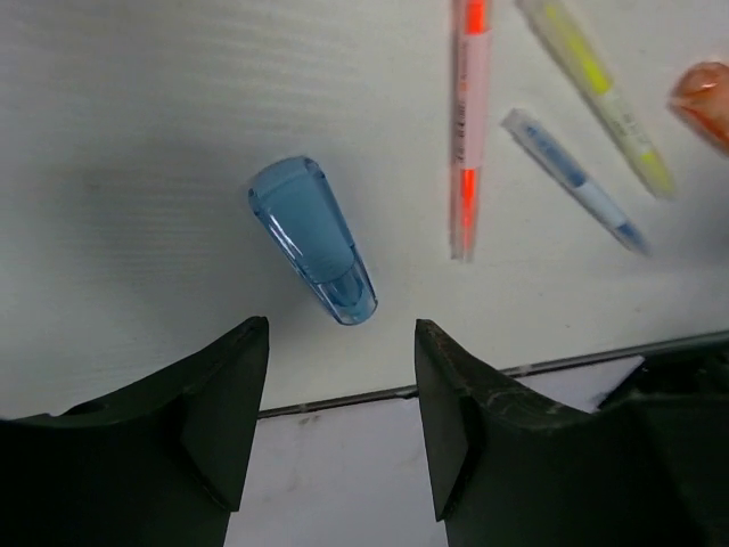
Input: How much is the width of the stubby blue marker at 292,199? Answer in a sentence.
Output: A grasp on the stubby blue marker at 292,199 requires a jaw opening of about 2.4 cm.
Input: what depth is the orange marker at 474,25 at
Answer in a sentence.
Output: The distance from the camera to the orange marker at 474,25 is 13.8 cm.
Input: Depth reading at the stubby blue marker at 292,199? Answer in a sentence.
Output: The estimated depth of the stubby blue marker at 292,199 from the camera is 14.9 cm.
